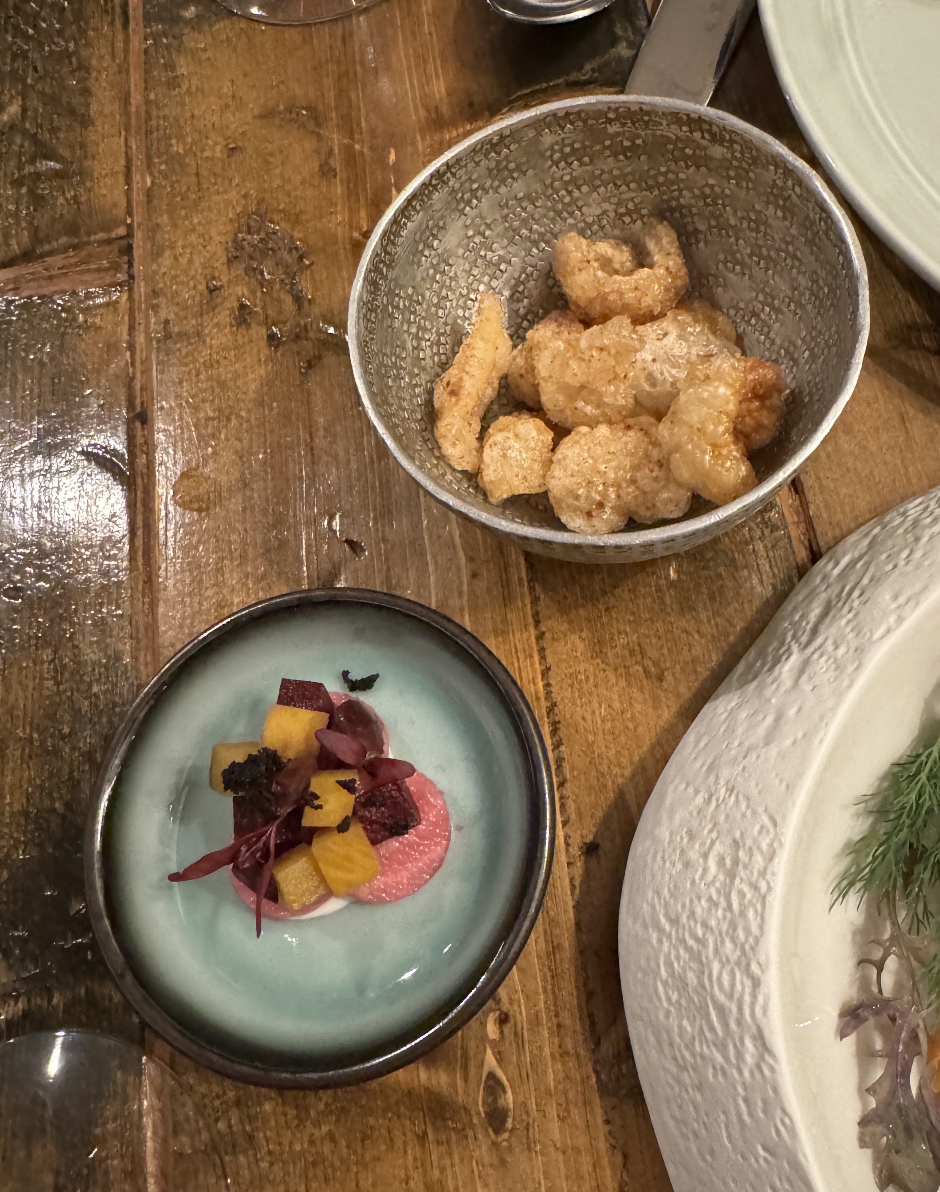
What's the distance from my viewpoint to the silver textured bowl @ (599,192)? Reply in plain English.
=> In this image, the depth of the silver textured bowl @ (599,192) is roughly 38.9 centimetres.
What is the direct line distance between the golden beet cube @ (346,857) and the fried pork rind @ (624,364)? Reply in plain English.
=> The segment joining the golden beet cube @ (346,857) and the fried pork rind @ (624,364) has a length of 15.4 centimetres.
What's the as-the-crow-flies distance from the silver textured bowl @ (599,192) to the teal ceramic bowl @ (350,950)? Reply in plain English.
=> The segment joining the silver textured bowl @ (599,192) and the teal ceramic bowl @ (350,950) has a length of 23.2 centimetres.
So how far away from us is the fried pork rind @ (624,364) in this picture? Reply in plain English.
=> The camera sees the fried pork rind @ (624,364) at a depth of 36.0 centimetres.
Is the spot at pixel (245,448) nearer the camera than the spot at pixel (871,673) is?
=> no
